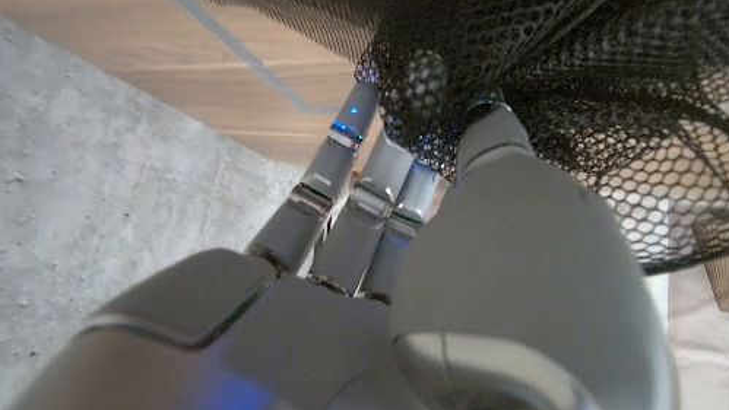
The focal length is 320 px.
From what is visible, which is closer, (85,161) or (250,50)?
(250,50)

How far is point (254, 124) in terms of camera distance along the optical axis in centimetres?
50.7

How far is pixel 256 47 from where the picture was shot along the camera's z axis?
0.998 feet

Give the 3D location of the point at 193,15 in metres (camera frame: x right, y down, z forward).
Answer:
(-0.134, -0.138, 0.278)

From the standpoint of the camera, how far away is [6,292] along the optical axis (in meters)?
0.358

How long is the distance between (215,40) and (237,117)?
19.2 cm

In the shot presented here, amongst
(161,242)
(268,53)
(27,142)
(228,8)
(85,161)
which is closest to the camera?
(228,8)

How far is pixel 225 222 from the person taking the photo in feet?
1.995

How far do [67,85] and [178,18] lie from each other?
0.681 feet

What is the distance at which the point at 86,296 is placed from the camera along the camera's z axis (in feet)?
1.375

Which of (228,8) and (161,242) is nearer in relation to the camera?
(228,8)

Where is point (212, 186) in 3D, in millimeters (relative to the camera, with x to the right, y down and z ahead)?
(-255, -28, 578)

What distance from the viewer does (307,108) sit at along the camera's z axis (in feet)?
1.348

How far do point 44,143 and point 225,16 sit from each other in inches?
10.52

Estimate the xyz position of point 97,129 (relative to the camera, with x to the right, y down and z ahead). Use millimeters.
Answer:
(-318, -82, 423)

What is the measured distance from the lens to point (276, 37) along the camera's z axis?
0.283 m

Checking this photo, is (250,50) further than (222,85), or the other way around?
(222,85)

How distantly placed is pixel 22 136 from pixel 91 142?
0.191 ft

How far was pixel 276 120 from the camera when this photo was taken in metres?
0.471

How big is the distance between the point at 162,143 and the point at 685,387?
0.803 metres

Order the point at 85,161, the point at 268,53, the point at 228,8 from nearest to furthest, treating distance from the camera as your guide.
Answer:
the point at 228,8, the point at 268,53, the point at 85,161

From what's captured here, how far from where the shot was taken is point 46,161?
1.252ft

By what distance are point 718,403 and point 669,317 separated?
0.362 feet
